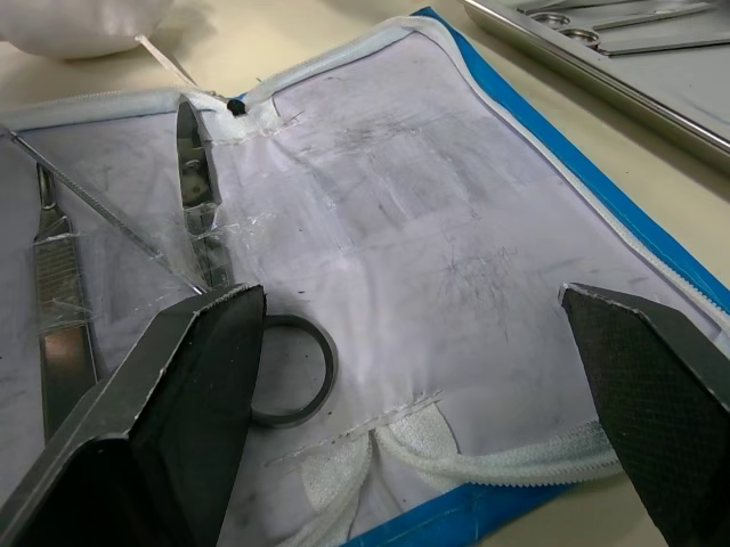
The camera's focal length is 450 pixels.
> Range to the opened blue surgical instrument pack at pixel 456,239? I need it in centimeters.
12.1 cm
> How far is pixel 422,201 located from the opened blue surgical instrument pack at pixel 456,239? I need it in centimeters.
1.7 cm
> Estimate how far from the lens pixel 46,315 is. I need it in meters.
0.102 m
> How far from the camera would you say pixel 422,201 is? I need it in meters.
0.129 m
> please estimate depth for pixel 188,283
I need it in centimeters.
11.1 cm
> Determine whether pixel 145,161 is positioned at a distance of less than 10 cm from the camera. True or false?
False
